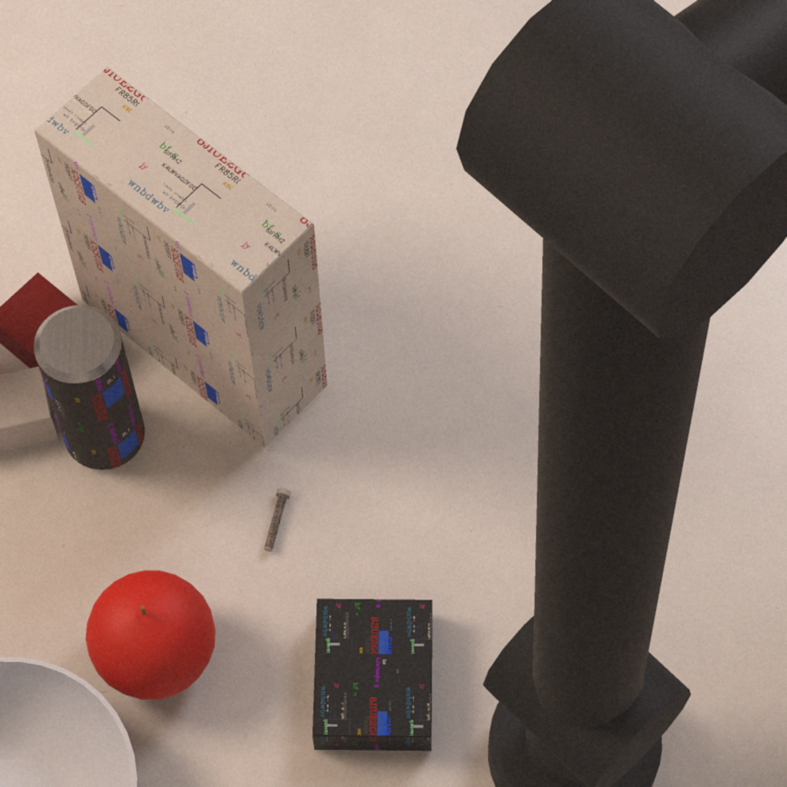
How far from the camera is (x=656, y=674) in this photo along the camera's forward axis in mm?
1177

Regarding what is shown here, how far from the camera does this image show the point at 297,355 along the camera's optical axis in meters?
1.355

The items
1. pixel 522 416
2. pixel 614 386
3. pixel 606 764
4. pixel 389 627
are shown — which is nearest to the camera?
pixel 614 386

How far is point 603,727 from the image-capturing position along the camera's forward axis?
1.160m

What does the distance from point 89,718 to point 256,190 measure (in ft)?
1.100

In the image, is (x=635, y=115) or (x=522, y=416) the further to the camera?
(x=522, y=416)

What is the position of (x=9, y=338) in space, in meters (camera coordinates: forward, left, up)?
(1.421, 0.254, 0.037)

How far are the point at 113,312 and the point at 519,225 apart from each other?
285mm

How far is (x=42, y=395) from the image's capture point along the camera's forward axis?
139.5cm

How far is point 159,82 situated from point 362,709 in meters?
0.502

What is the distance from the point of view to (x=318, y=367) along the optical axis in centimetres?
139.8

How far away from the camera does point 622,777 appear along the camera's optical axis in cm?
127.5

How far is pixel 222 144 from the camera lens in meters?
1.519

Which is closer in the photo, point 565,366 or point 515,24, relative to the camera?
point 565,366

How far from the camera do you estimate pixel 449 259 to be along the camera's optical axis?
58.07 inches

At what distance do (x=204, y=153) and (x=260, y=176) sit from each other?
0.239 metres

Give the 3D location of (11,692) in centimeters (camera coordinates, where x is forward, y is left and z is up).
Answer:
(131.4, 23.3, -18.2)
